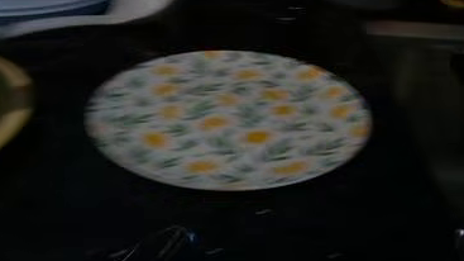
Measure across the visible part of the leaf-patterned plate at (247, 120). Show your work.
True size ≈ 19.5 cm
Edges: (86, 120), (371, 120)
Size in pixels = 371 − 86 = 285 px
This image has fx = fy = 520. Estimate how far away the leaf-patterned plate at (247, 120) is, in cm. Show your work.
Distance = focal length × true size ÷ size in pixels = 520 × 19.5 ÷ 285 = 35.6 cm
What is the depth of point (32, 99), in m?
0.363
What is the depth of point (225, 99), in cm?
38.3
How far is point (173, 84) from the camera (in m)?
0.393
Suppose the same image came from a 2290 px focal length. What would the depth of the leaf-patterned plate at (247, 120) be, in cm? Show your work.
Distance = focal length × true size ÷ size in pixels = 2290 × 19.5 ÷ 285 = 156.7 cm
